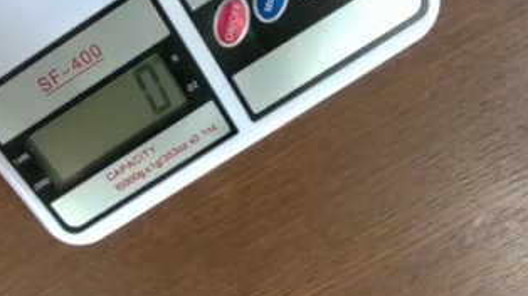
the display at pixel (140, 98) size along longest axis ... 5.1 centimeters
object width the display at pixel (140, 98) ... 1.8 centimeters
